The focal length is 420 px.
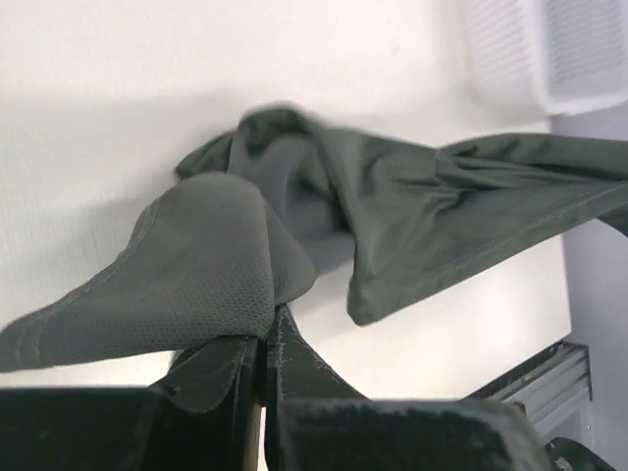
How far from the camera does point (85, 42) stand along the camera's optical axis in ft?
1.01

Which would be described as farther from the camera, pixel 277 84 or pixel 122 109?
pixel 277 84

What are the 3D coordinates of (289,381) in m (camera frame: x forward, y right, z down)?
(0.078, -0.005, 0.027)

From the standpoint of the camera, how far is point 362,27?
45.8 centimetres

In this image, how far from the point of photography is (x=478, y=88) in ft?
1.86

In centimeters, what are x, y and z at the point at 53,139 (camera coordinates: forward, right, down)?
(29.6, -19.1, -7.0)

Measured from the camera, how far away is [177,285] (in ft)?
0.43

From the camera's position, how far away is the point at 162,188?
34.0cm

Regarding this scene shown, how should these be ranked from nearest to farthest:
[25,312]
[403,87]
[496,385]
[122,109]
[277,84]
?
1. [25,312]
2. [122,109]
3. [277,84]
4. [403,87]
5. [496,385]

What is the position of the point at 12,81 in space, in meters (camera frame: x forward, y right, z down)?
(0.282, -0.212, -0.108)

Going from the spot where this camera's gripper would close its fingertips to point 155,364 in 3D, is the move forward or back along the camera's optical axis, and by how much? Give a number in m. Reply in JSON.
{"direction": "forward", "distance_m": 0.189}

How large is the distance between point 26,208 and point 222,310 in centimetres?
24.8

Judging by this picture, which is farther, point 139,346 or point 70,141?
point 70,141

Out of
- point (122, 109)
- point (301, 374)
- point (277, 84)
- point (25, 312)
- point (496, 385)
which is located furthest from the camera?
point (496, 385)

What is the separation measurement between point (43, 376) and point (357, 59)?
0.41m

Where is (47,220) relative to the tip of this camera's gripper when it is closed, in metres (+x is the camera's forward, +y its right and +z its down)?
(0.147, -0.178, -0.037)

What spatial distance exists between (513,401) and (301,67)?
1.792 feet

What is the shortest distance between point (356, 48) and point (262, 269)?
38.7cm

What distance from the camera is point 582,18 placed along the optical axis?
63.2 centimetres

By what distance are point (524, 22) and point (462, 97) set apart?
4.22 inches

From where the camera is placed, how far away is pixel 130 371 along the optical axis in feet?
1.07

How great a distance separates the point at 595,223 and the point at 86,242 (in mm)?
732

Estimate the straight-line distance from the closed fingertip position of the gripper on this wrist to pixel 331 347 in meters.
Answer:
0.30

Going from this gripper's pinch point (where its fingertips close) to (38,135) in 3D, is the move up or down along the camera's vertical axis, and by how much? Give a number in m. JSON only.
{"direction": "up", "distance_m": 0.097}

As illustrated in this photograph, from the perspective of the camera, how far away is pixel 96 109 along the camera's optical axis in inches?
12.29

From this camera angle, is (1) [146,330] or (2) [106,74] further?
(2) [106,74]

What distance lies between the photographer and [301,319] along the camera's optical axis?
0.42 meters
